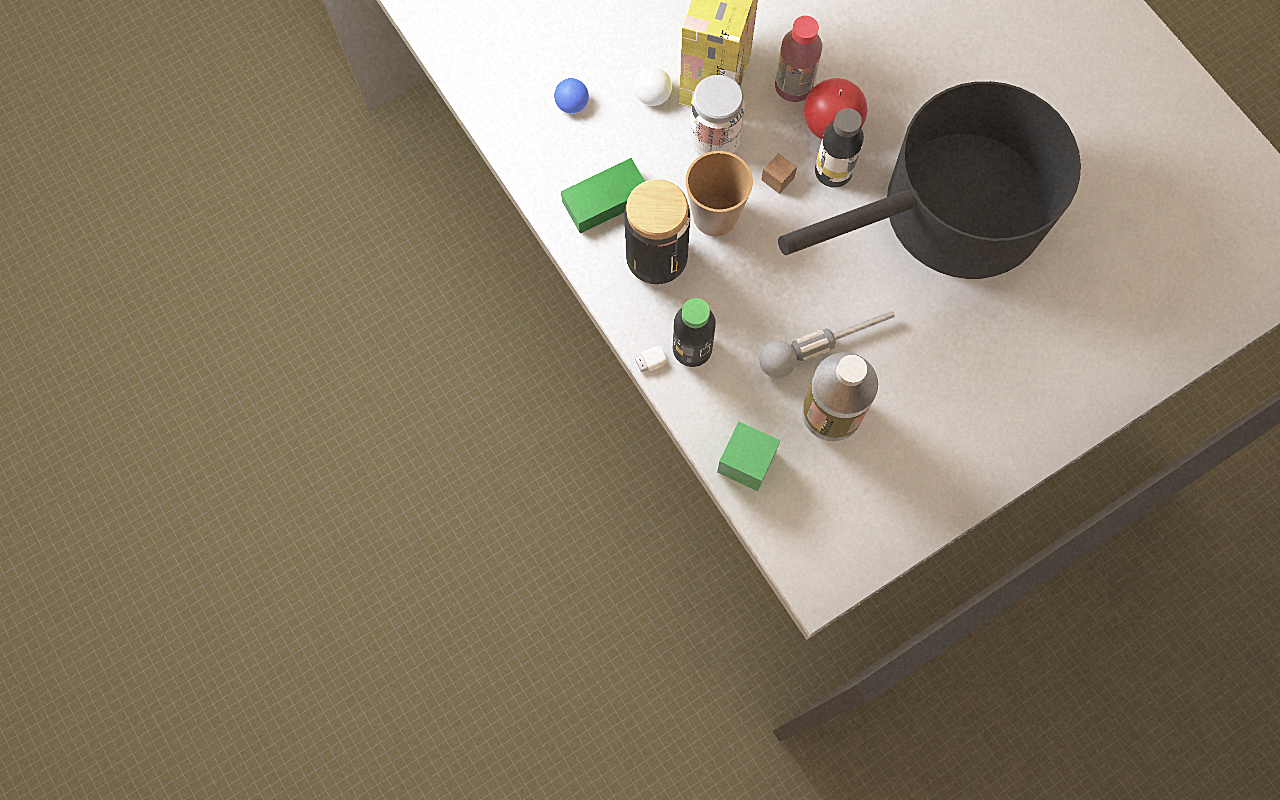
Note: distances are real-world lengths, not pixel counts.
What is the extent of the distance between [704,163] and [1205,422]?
124.9 cm

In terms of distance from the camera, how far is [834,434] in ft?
4.696

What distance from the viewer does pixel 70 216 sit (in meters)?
2.395

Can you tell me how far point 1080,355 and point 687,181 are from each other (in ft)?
1.640

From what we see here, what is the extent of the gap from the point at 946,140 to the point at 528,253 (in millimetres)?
989

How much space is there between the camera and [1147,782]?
2.077m

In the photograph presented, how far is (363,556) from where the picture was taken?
7.213 ft

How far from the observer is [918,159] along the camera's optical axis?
5.116 ft

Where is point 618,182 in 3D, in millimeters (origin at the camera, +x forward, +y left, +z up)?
(1526, 26, 260)

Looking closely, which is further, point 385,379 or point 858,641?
point 385,379

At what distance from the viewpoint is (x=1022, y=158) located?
155.9 centimetres

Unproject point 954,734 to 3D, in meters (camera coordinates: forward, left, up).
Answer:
(2.102, -0.517, -0.550)

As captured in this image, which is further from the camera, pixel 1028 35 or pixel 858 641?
pixel 858 641

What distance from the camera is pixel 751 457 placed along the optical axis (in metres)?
1.401

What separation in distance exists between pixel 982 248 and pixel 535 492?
103.5 centimetres

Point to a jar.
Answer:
(716, 115)

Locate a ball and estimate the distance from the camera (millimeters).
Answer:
(571, 95), 1549 millimeters

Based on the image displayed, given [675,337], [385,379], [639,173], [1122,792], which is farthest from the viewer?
[385,379]

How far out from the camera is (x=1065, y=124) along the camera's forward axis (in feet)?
4.750
